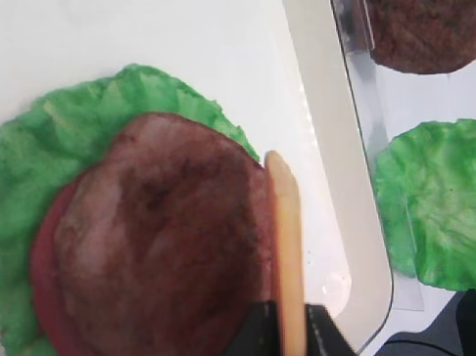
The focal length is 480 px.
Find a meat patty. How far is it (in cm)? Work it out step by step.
Pixel: (162, 235)
Opposite edges: (86, 344), (246, 152)
Apparent size = √((246 − 86)² + (344 − 152)²) = 250 px
Physical size ≈ 8.3 cm
Distance from the camera = focal length × physical size ÷ apparent size = 480 × 8.3 ÷ 250 = 15.9 cm
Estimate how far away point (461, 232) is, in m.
0.311
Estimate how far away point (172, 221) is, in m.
0.152
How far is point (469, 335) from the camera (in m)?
0.463
